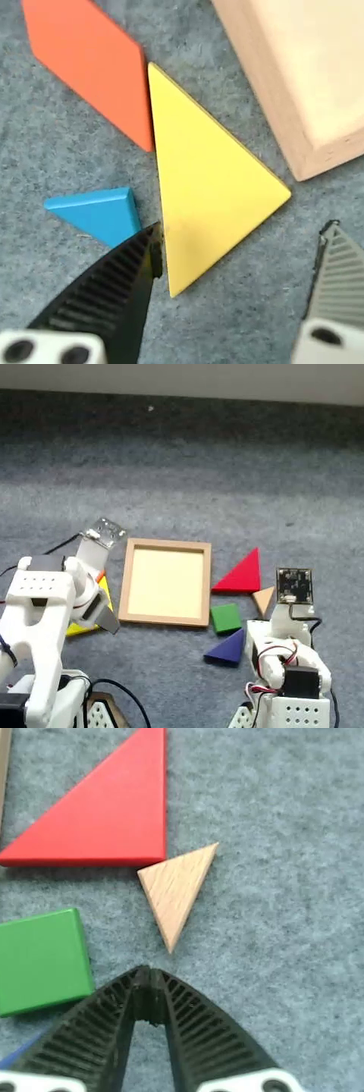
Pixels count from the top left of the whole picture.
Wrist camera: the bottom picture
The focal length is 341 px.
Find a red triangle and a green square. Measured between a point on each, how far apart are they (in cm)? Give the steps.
Red triangle: at (108, 815), depth ≈ 13.7 cm
Green square: at (38, 959), depth ≈ 12.8 cm
Difference across the image ≈ 6.1 cm
Depth difference = 13.7 - 12.8 = 0.9 cm
Distance = sqrt(difference across the image^2 + depth difference^2) = sqrt(6.1^2 + 0.9^2) = 6.2 cm
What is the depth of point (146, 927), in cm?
13.9
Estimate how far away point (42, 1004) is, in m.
0.12
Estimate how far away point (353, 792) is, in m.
0.15
